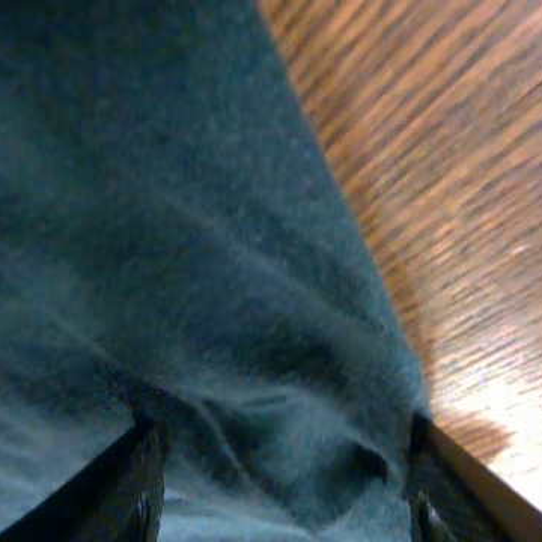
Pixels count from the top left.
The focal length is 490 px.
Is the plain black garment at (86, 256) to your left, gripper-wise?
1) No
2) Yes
2
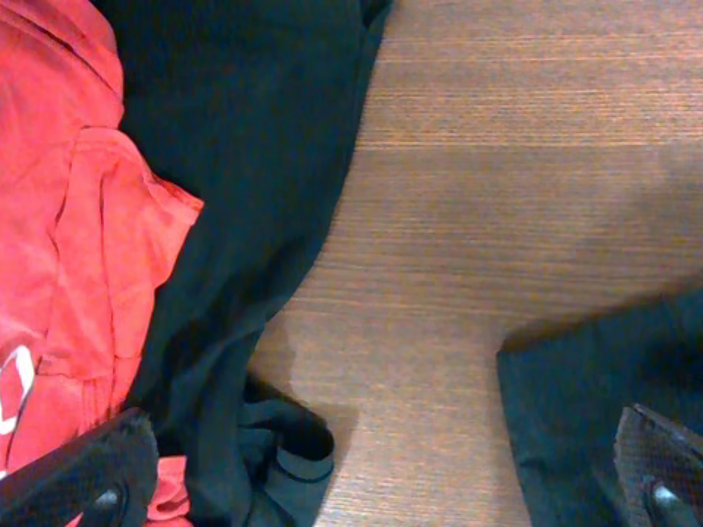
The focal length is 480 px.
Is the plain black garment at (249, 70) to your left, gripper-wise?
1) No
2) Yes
2
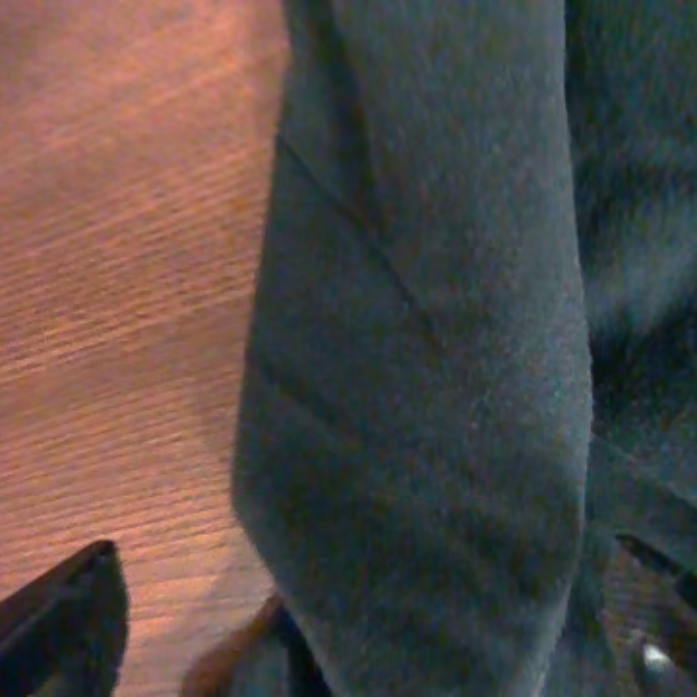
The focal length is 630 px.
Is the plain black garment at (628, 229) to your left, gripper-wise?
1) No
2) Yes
1
